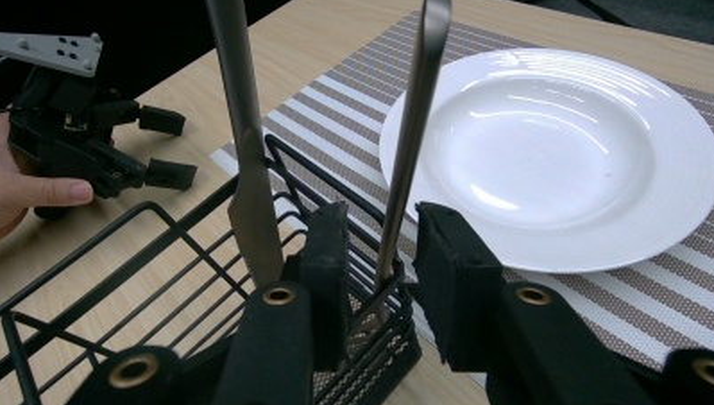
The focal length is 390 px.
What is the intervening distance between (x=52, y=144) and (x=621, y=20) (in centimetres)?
172.5

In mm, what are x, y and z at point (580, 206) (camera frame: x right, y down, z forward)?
(149, 3, 260)

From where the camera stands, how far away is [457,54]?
1.317 ft

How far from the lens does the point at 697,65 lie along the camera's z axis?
0.34 metres

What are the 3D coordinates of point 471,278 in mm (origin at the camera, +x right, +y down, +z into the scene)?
(22, 14, 74)

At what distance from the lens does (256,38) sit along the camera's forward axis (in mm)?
494

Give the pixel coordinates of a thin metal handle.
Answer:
(412,128)

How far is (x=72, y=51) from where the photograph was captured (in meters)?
0.27

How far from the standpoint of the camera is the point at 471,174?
0.29 meters

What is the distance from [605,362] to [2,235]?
40.5 cm

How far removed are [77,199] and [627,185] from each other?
38.7cm

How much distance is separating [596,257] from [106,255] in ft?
1.16

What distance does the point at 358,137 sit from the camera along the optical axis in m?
0.35

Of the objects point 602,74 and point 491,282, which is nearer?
point 491,282

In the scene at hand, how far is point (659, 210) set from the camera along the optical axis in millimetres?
226

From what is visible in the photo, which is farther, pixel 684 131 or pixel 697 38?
pixel 697 38

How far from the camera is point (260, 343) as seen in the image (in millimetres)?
59

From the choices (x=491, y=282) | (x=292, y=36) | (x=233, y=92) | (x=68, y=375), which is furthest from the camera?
(x=292, y=36)

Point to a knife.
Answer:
[242, 128]
